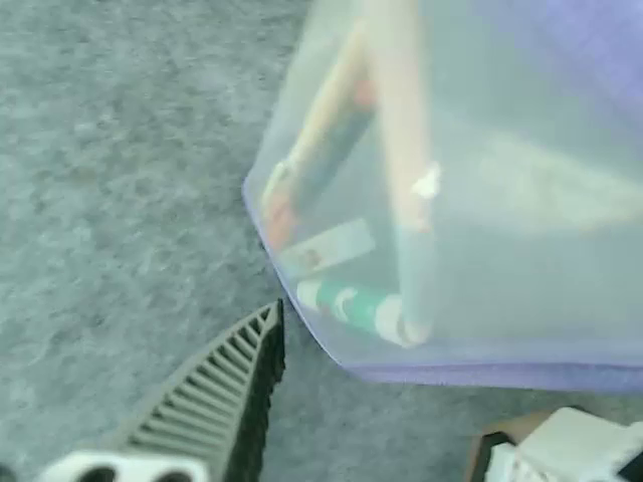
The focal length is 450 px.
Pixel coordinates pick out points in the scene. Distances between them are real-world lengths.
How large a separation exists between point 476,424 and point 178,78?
266 mm

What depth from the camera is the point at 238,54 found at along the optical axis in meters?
0.265

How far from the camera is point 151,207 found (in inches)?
9.60

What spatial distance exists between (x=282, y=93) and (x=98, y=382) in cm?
18.6

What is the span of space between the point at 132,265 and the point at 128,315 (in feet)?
0.085

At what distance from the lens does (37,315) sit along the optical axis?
0.226m

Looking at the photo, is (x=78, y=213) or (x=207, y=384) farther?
(x=78, y=213)

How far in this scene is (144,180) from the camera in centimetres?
24.5

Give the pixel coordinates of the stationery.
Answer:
[337, 246]

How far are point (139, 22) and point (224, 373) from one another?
0.231 metres

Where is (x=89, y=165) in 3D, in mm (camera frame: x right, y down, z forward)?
(-121, -40, 239)

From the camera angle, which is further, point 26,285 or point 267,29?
point 267,29

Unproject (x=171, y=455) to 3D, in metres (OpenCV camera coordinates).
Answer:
(-0.025, 0.036, 0.077)

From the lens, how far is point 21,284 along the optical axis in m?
0.226

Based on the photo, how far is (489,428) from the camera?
0.276 metres

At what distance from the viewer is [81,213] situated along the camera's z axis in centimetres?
23.6

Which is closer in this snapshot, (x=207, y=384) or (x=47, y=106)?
(x=207, y=384)

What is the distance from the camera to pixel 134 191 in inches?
9.56
